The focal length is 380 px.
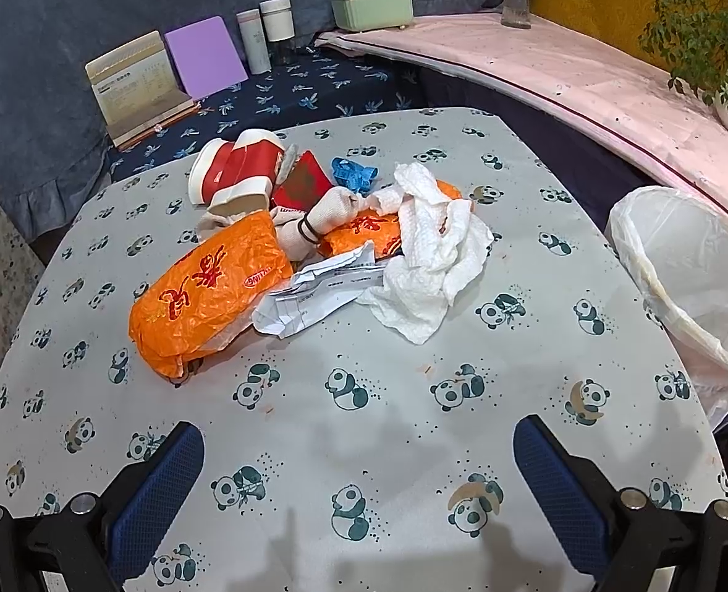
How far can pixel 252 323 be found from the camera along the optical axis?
264 mm

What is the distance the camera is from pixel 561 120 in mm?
464

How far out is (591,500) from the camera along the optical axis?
0.210 feet

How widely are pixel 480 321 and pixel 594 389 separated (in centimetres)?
9.7

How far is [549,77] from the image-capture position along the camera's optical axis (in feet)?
1.588

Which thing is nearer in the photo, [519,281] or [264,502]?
[264,502]

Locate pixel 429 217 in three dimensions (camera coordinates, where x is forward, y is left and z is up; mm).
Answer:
(276, -49, 58)

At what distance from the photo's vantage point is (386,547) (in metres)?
0.176

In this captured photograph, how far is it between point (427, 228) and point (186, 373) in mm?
211

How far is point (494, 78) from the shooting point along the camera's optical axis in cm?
53.0

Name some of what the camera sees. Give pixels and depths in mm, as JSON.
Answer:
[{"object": "plastic bag", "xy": [206, 292], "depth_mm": 255}, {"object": "tabletop", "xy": [355, 465], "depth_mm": 210}, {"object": "tissue wad", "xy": [435, 255], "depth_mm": 254}, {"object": "paper cups", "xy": [237, 171], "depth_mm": 331}]

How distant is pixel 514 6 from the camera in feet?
2.778

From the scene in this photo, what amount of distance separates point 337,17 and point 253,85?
31.7 cm

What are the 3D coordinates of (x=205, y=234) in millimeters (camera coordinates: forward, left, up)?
(307, 137, 54)

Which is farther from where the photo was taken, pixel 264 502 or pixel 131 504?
pixel 264 502

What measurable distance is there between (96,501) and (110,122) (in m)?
0.989

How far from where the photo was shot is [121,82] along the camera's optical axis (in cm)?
68.2

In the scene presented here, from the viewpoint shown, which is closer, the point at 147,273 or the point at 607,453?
the point at 607,453
